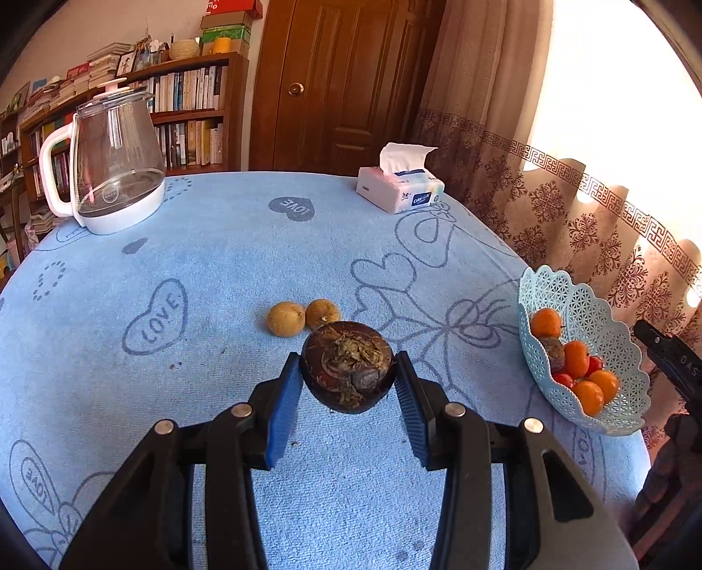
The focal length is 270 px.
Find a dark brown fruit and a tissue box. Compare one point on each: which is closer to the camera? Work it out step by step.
Dark brown fruit: pixel (347, 361), depth: about 10.5 cm
Tissue box: pixel (395, 193), depth: about 37.1 cm
Compare the depths: 10.5 < 37.1
Closer to the camera: dark brown fruit
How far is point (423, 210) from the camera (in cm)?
42.6
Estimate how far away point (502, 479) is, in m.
0.127
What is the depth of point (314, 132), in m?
1.163
